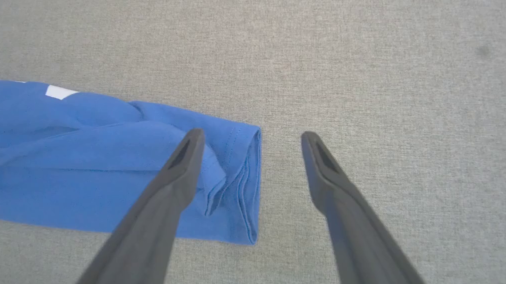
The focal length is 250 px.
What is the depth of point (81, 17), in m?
0.269
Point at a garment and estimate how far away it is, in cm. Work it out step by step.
Position in the image: (53, 151)
Endpoints: (79, 229), (97, 94)
Span in the image = √((97 − 79)² + (229 − 94)²) = 136 px
True span ≈ 11.8 cm
Distance from the camera = focal length × true span / span in the image = 250 × 11.8 / 136 = 21.7 cm
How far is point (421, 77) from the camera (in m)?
0.198
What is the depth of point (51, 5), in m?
0.285
